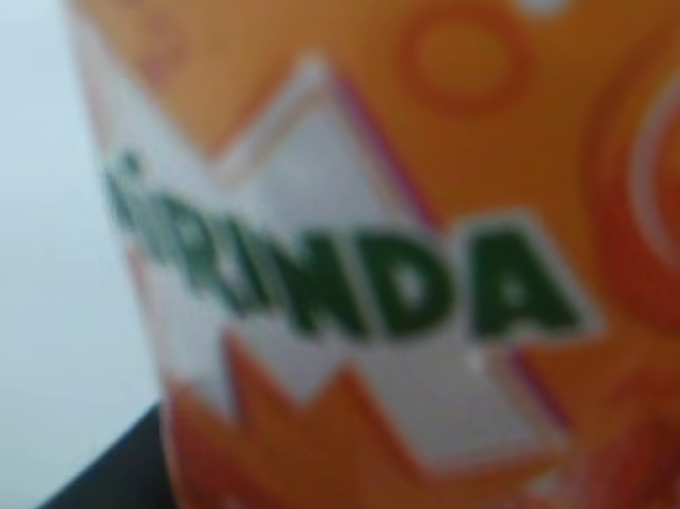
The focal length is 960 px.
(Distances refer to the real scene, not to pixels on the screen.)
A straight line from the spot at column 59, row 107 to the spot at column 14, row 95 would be 0.014 m long.
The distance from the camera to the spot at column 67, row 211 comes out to 0.250 m.
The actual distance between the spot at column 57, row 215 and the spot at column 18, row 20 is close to 0.092 m.
